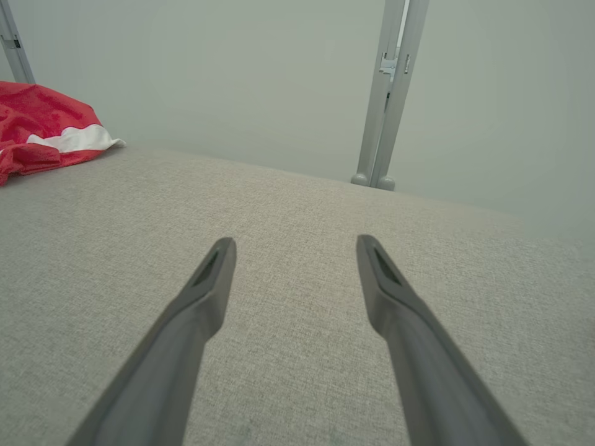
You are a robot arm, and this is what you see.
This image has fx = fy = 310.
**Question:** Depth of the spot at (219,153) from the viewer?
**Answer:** Around 78.0 centimetres.

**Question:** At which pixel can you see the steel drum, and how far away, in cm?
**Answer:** I can't tell, because I don't see any steel drum.

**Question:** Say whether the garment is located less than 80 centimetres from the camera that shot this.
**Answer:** Yes

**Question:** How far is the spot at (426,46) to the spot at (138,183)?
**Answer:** Roughly 55.8 centimetres in a straight line.

